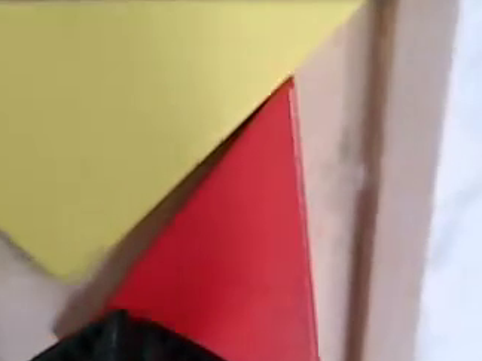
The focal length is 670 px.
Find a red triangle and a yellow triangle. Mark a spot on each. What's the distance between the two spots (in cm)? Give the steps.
Red triangle: at (222, 278), depth ≈ 12.8 cm
Yellow triangle: at (60, 112), depth ≈ 11.6 cm
Gap in the image plane ≈ 4.1 cm
Depth gap = 12.8 - 11.6 = 1.2 cm
Total distance = sqrt(gap in the image plane^2 + depth gap^2) = sqrt(4.1^2 + 1.2^2) = 4.3 cm
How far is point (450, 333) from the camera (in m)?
0.127
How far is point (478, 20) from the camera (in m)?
0.108
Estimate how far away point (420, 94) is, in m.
0.108
